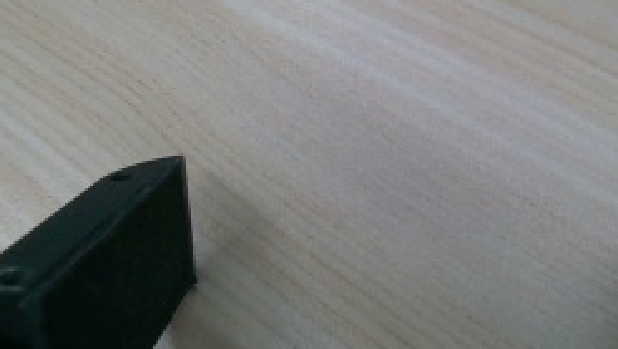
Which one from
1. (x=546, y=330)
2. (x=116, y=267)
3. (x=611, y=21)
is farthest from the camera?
(x=611, y=21)

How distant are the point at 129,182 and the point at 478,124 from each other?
6.6cm

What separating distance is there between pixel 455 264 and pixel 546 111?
3.8 cm

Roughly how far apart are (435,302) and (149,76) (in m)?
0.08

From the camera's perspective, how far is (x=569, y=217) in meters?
0.10

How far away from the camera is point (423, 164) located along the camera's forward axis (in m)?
0.11

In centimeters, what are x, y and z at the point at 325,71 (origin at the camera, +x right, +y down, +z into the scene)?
(0.4, -2.2, 11.8)

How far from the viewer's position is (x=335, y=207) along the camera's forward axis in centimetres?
10.5

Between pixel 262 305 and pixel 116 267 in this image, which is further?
pixel 262 305

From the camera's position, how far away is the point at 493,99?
11.0 cm

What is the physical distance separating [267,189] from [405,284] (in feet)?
0.10

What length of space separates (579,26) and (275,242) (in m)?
0.08

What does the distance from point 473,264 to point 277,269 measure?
0.116ft

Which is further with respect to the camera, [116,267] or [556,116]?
[556,116]

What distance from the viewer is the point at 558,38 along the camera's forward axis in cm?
11.3

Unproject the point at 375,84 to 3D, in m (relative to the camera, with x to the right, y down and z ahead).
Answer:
(0.014, -0.019, 0.115)

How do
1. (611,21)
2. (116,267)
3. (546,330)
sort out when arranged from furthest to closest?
(611,21) > (546,330) > (116,267)

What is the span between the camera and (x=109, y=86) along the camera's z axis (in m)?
0.12

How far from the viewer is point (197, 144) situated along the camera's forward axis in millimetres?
114

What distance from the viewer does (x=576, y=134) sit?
0.10 m

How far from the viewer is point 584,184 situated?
0.326ft

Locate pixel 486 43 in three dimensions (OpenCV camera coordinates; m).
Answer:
(0.039, -0.029, 0.115)
